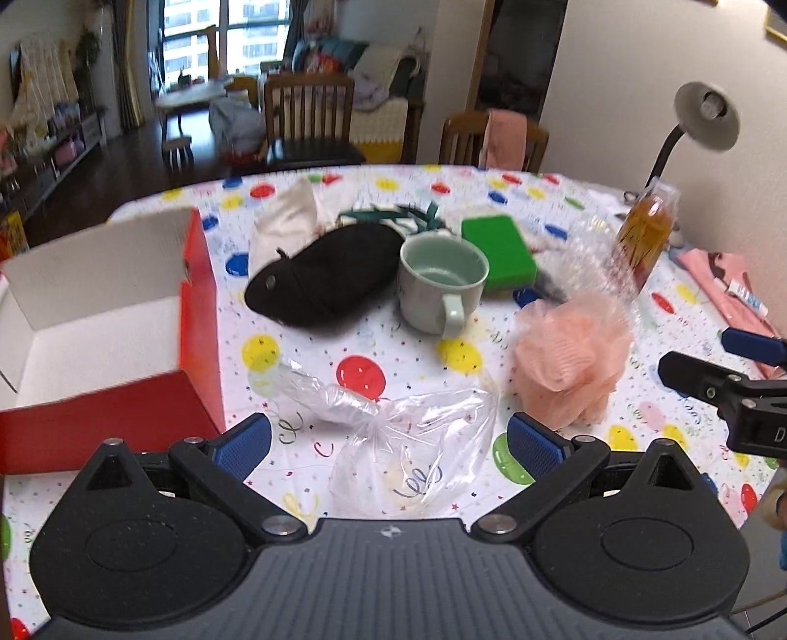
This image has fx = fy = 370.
Panning which way, right or left, would carry the red box at column 106, row 315 out of view before it ever reaches the centre? Format: JSON
Answer: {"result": "right"}
In pixel coordinates with the origin at the top-left and y increasing downward, which has the smaller y value: the pale green mug at column 441, row 287 or the balloon-print worktop at column 654, row 419? Format: JSON
Answer: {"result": "the pale green mug"}
If you cropped rows off the top of the photo one at a time, which of the pale green mug at column 441, row 287 or the balloon-print worktop at column 654, row 419 would disappear first? Format: JSON
Answer: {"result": "the pale green mug"}
If only the right half of the picture were kept, would the balloon-print worktop at column 654, row 419 be cropped out? Format: JSON
Answer: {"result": "no"}
Which border of the image, right or left, is nearer to the red box at column 106, row 315? Format: JSON
Answer: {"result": "left"}
If the balloon-print worktop at column 654, row 419 started tipping sideways toward the pale green mug at column 441, row 287, which side of the balloon-print worktop at column 654, row 419, left or right as the camera sees it, would need a brace? Format: JSON
Answer: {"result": "left"}
